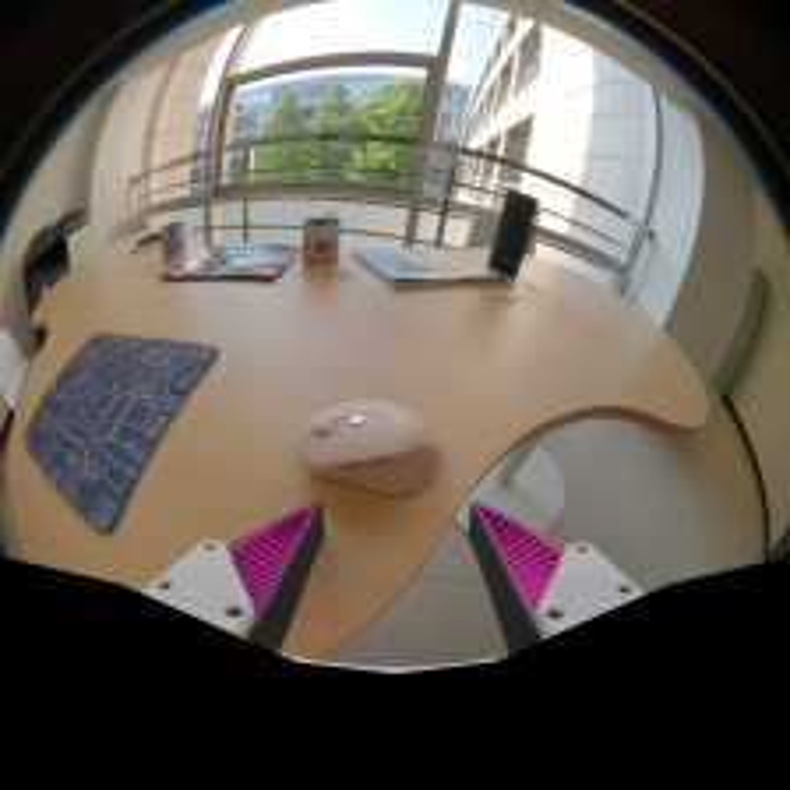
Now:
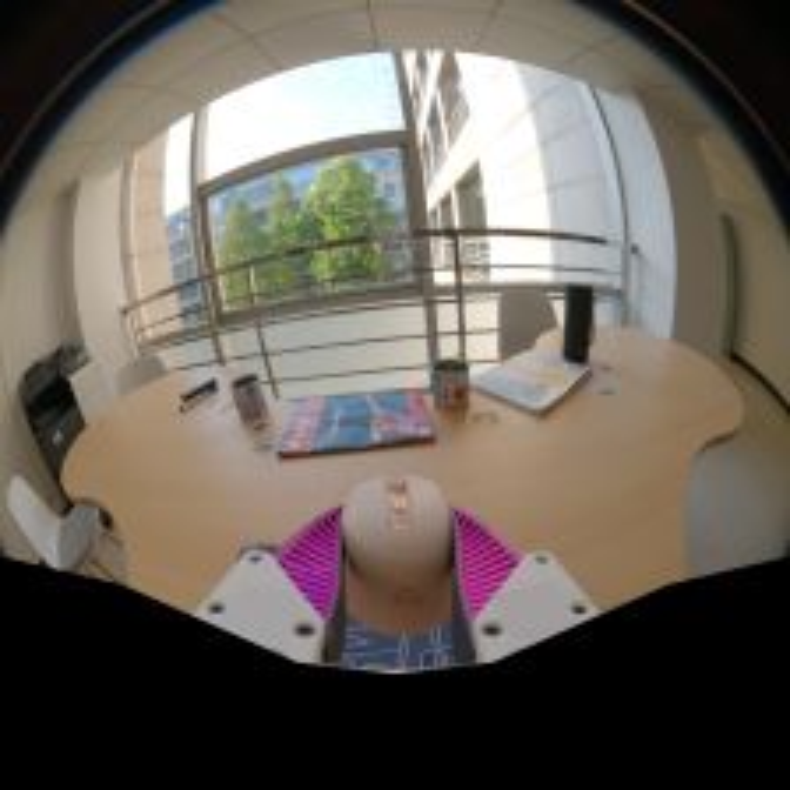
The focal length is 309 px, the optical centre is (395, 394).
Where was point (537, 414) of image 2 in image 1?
[392, 283]
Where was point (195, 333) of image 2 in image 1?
[192, 201]
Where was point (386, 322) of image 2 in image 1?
[366, 218]
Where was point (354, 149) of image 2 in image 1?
[380, 63]
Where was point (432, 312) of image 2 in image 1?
[413, 218]
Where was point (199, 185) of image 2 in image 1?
[229, 76]
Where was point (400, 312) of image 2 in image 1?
[381, 210]
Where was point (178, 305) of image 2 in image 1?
[183, 176]
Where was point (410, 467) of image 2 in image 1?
[232, 293]
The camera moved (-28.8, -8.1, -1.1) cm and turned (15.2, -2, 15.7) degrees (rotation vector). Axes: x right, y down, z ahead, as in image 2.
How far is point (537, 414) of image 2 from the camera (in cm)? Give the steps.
In image 1: (392, 283)
Lens distortion: too large to triangulate
Depth by eye ~ 54.9 cm
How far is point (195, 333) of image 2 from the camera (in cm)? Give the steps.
In image 1: (192, 201)
Lens distortion: too large to triangulate
Depth by eye ~ 205.5 cm
